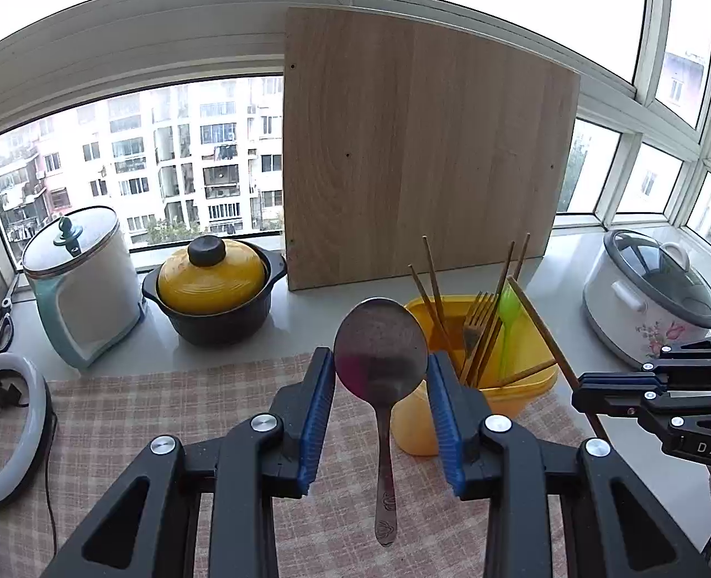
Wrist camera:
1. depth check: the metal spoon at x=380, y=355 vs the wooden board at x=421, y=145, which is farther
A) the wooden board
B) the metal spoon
A)
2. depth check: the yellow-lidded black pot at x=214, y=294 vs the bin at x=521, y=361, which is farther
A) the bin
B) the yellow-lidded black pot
B)
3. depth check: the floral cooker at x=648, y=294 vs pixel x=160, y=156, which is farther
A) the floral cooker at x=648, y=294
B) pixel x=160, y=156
B)
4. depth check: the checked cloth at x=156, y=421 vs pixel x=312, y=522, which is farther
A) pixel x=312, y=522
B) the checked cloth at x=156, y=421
B)
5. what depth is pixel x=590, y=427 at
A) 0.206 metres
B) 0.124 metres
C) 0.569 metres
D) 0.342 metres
D)
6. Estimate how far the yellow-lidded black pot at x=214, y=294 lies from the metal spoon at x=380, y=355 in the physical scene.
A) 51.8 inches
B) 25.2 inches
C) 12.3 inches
C)
